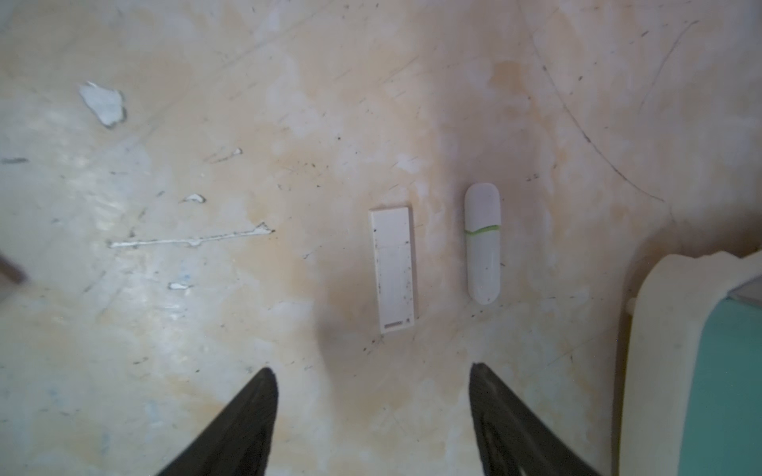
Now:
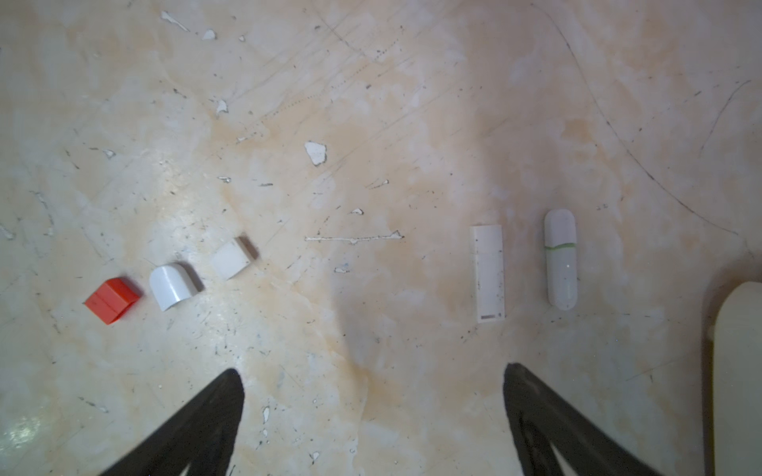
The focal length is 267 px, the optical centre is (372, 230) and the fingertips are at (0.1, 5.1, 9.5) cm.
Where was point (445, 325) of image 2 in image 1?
[342, 338]
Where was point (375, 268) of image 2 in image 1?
[234, 277]
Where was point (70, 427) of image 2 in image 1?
out of view
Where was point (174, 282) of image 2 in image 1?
out of view
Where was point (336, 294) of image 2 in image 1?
[176, 319]
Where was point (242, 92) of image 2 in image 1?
out of view
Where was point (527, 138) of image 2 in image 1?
[443, 86]
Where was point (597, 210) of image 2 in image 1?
[526, 182]
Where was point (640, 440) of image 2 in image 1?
[557, 418]
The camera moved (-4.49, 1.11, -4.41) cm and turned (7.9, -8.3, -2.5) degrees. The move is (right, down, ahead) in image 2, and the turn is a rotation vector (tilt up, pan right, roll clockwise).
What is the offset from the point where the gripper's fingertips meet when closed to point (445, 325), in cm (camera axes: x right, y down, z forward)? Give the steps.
Match in image 1: (342, 338)
Lens distortion: small
Without the rotation = (342, 338) rotated by (-7.9, 8.3, 2.5) degrees = (374, 382)
Shift in x = 374 - 445 = -71 px
Pixels from centre = 374 - 372 = 2 px
Depth = (focal length * move right - pixels from centre * move ahead) / shift = (267 * (-4.49) - 2 * (-4.41)) / (-71) = (-1198.83 - (-8.82)) / (-71) = -1190.01 / (-71) = 16.8 cm
Right of the camera ≈ 4.6 cm
Down from the camera ≈ 5.6 cm
Offset = (right, down, depth) - fingertips = (4.6, 5.6, 16.8) - (0.1, 5.1, 9.5) = (4.5, 0.5, 7.3) cm
Would the fingertips close on that exact spot? no
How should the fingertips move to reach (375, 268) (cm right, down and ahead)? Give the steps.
Match in image 1: (234, 277)
Lens distortion: small
Without the rotation = (234, 277) rotated by (-7.9, 8.3, 2.5) degrees = (274, 307)
Shift in x = 274 - 375 = -101 px
Pixels from centre = 274 - 372 = -98 px
Depth = (focal length * move right - pixels from centre * move ahead) / shift = (267 * (-4.49) - (-98) * (-4.41)) / (-101) = (-1198.83 - 432.18) / (-101) = -1631.01 / (-101) = 16.1 cm
Right of the camera ≈ 0.2 cm
Down from the camera ≈ 2.1 cm
Offset = (right, down, depth) - fingertips = (0.2, 2.1, 16.1) - (0.1, 5.1, 9.5) = (0.1, -3.0, 6.6) cm
Would the fingertips close on that exact spot? no
